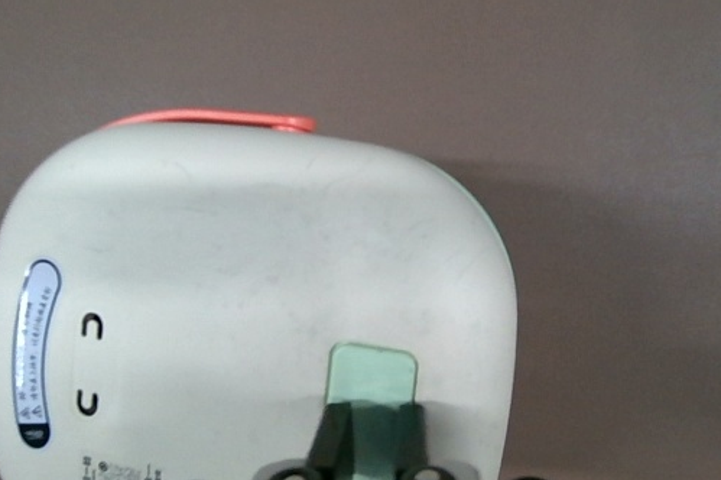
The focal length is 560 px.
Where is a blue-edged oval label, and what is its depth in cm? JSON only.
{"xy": [41, 282], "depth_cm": 17.7}
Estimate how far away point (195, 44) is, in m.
0.36
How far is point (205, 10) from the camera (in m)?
0.36
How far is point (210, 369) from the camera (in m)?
0.17
